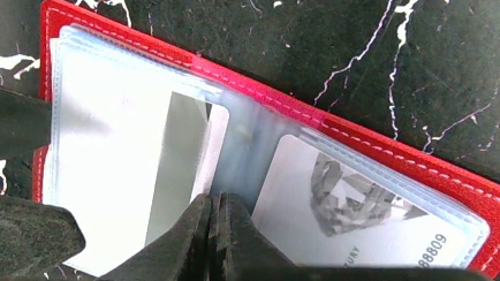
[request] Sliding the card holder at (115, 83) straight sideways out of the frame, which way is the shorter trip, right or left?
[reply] left
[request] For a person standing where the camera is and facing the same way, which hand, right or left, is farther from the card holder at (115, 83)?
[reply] right
